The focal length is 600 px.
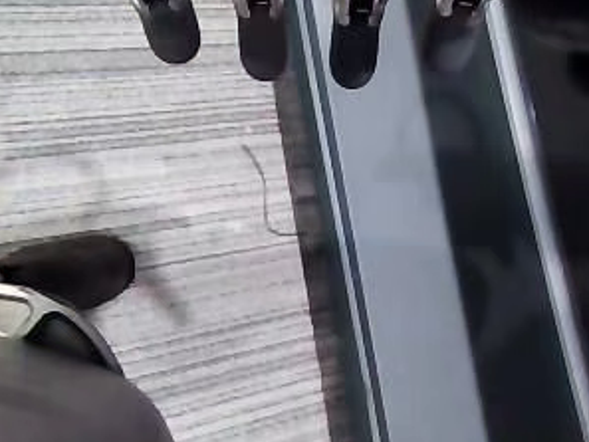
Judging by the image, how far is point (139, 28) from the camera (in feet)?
1.987

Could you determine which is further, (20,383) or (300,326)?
(300,326)

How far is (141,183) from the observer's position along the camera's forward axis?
0.596 m

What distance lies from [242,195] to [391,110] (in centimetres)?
18.1

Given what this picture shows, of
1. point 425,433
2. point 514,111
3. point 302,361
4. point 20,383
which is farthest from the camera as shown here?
point 302,361

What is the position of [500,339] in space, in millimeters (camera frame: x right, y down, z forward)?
(191, 109, 546)

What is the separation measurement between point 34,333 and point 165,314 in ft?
1.138

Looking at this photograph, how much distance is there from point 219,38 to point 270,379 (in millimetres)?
355

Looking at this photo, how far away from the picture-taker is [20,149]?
0.568m

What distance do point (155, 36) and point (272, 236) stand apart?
485 mm

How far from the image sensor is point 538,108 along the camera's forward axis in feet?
1.880

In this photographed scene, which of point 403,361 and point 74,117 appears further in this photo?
point 74,117

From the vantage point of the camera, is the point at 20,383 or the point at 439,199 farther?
the point at 439,199

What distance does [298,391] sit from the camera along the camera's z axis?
0.630 meters

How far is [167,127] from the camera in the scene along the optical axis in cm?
60.7

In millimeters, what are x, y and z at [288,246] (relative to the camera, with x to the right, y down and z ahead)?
(-5, 27, 636)

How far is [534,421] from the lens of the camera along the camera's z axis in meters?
0.548

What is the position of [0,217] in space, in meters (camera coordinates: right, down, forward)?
(-0.261, -0.004, 0.560)

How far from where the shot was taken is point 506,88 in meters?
0.566

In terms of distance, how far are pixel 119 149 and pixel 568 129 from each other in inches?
17.21

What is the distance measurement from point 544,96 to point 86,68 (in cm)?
44.2

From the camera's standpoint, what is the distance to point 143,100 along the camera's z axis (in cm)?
60.2

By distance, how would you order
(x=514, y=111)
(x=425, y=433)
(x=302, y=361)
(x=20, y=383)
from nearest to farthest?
1. (x=20, y=383)
2. (x=425, y=433)
3. (x=514, y=111)
4. (x=302, y=361)
